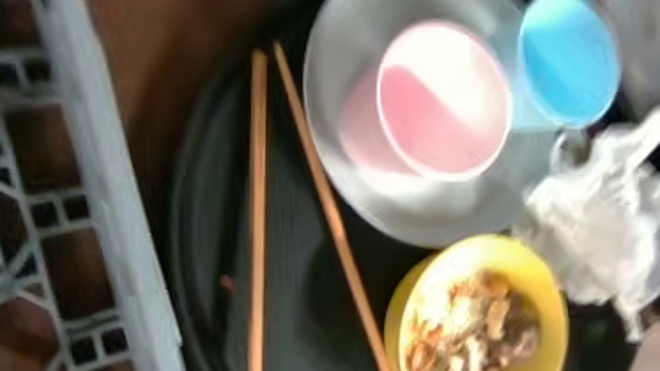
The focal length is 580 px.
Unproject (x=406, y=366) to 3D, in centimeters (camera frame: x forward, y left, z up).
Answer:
(34.5, -4.7, -11.1)

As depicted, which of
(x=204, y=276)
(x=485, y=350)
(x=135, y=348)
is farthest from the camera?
(x=485, y=350)

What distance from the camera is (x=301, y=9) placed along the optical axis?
0.35 m

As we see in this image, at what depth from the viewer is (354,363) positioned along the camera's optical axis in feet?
1.14

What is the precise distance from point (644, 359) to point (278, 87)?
36.2 centimetres

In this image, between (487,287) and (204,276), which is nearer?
(204,276)

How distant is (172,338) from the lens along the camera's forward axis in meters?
0.22

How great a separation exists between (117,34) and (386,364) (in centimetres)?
24.1

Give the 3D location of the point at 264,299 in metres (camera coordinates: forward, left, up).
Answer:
(0.333, 0.036, -0.065)

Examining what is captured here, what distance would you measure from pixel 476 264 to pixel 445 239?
1.01 inches

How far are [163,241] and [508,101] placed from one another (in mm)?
191

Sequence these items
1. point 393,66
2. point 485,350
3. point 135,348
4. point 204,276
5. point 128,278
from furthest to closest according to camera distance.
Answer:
1. point 485,350
2. point 204,276
3. point 393,66
4. point 135,348
5. point 128,278

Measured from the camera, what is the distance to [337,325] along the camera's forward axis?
1.137 feet

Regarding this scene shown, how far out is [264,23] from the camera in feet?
1.10

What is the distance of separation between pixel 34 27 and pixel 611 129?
354 millimetres

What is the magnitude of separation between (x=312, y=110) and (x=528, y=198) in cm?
15.6

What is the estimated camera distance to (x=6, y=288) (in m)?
0.28

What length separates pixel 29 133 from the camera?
29.6 cm

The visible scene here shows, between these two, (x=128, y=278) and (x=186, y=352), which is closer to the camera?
(x=128, y=278)

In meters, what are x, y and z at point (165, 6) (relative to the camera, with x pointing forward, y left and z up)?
(0.334, 0.088, 0.098)

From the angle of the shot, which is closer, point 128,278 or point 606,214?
point 128,278

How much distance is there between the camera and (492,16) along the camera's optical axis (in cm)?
39.4

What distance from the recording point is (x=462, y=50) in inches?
11.44
